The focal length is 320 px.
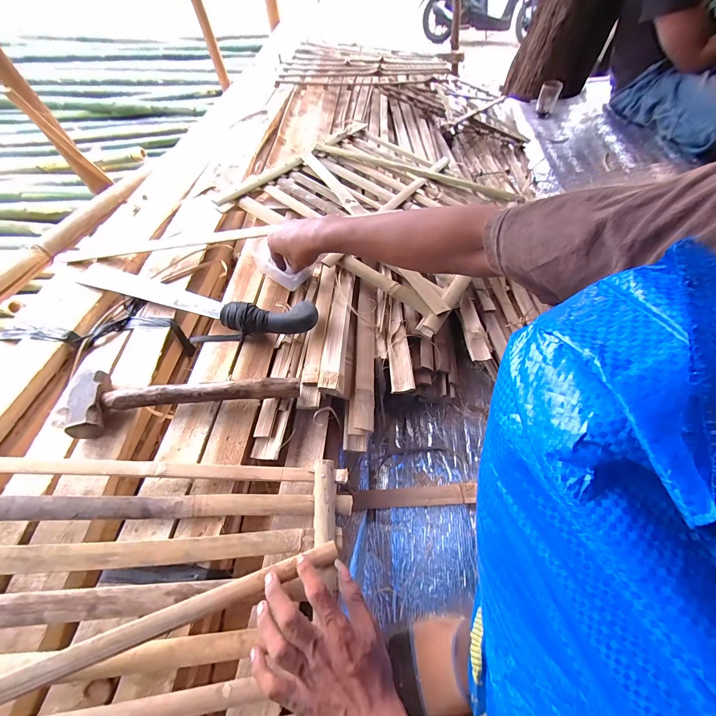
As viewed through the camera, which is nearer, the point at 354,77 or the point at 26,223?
the point at 354,77

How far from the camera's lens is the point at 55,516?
322 mm

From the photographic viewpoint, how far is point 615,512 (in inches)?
5.24

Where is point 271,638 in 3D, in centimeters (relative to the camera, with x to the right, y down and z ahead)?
(-7.9, 25.7, 29.1)

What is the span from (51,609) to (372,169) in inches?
33.59

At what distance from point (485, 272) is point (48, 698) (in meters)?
0.573

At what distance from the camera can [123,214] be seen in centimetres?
62.4

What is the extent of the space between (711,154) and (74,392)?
1632 millimetres

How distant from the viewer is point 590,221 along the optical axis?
241 mm

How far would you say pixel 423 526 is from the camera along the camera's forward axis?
1.601ft

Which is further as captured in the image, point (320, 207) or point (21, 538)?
point (320, 207)

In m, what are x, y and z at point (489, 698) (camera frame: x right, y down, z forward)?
(0.131, 0.340, 0.317)

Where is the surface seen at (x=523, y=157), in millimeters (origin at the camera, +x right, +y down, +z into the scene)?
(533, -644, 1020)

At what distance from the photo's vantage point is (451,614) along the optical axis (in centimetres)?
42.9

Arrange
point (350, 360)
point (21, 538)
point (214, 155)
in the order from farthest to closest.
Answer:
point (214, 155)
point (350, 360)
point (21, 538)

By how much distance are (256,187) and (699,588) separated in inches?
29.42

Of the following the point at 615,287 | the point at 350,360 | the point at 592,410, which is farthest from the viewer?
the point at 350,360

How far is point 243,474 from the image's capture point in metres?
0.386

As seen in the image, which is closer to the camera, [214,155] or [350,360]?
[350,360]

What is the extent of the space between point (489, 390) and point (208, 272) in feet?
1.870

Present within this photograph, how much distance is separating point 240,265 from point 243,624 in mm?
507

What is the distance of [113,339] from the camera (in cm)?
46.9

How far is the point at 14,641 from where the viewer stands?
0.955ft
